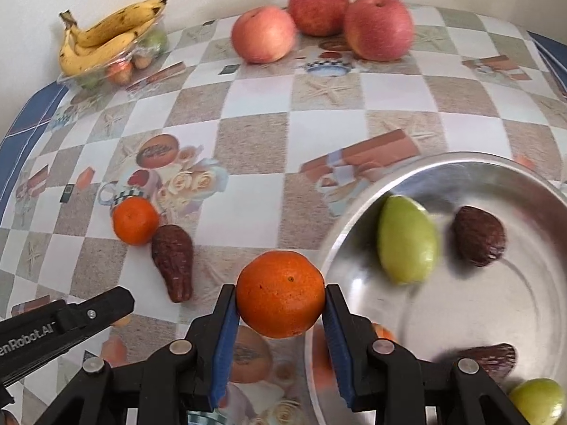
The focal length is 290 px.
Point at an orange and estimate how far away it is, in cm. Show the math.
Pixel: (280, 289)
Edges: (236, 294), (324, 294)
Size in the image = 324 − 236 = 88 px
Actual size ≈ 3.5 cm
Distance from the camera = focal length × actual size / size in the image = 290 × 3.5 / 88 = 11.5 cm
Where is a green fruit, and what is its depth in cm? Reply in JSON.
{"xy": [406, 237], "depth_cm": 14.9}
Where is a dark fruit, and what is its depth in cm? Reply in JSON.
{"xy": [480, 233], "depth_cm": 14.8}
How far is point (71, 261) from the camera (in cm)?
23.4
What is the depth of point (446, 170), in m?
0.166
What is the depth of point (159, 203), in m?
0.238
